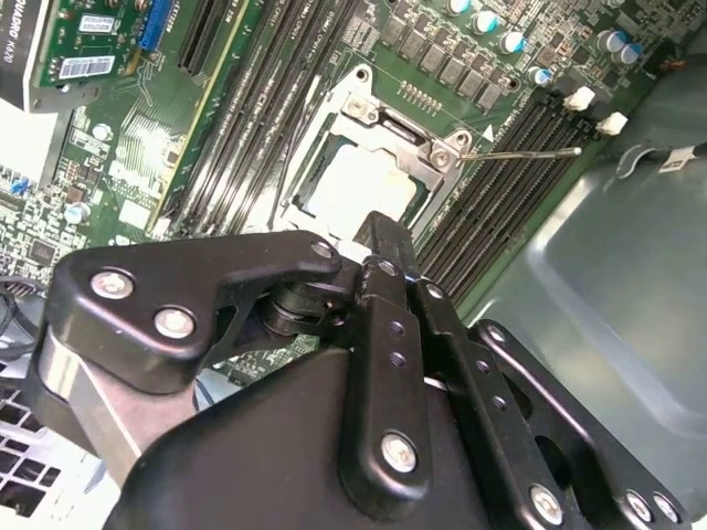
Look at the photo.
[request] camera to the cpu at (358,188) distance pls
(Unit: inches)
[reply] I'd say 8.5 in.
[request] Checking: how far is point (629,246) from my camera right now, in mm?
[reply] Around 181 mm.
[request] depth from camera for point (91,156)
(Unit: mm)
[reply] 212 mm.
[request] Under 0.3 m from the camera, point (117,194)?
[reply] yes
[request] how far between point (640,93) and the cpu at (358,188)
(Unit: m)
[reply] That's roughly 0.141 m.
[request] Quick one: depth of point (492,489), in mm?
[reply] 68 mm or so.
